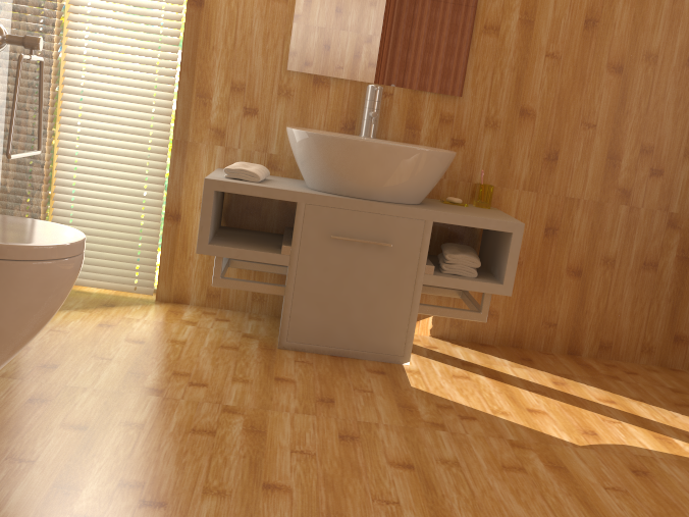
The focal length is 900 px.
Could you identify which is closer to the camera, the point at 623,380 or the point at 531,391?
the point at 531,391

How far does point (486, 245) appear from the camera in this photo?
3601 millimetres

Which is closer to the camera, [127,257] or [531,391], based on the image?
[531,391]

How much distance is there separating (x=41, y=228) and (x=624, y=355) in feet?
8.65

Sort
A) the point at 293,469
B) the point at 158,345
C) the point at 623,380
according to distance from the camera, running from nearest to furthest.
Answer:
the point at 293,469 < the point at 158,345 < the point at 623,380

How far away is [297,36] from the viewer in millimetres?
3549

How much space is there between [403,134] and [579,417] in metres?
1.34

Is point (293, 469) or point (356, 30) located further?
point (356, 30)

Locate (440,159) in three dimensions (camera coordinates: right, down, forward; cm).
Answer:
(34, -35, 322)

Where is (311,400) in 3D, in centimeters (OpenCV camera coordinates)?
(-10, 43, 273)

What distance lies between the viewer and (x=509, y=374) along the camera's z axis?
335cm

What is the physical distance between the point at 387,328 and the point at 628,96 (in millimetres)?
1393

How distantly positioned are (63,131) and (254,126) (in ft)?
2.43

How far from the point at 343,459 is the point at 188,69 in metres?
1.87

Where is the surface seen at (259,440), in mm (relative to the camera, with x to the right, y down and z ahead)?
(-222, 474, 2346)

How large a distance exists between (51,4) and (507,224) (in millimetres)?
1816

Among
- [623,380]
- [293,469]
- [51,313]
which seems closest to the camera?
[51,313]

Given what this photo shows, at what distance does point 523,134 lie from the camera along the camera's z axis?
144 inches

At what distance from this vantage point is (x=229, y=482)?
6.76ft

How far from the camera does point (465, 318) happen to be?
329 centimetres

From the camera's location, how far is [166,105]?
358 cm

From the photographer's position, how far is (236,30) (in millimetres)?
3541

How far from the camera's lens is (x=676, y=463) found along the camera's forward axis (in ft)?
8.63
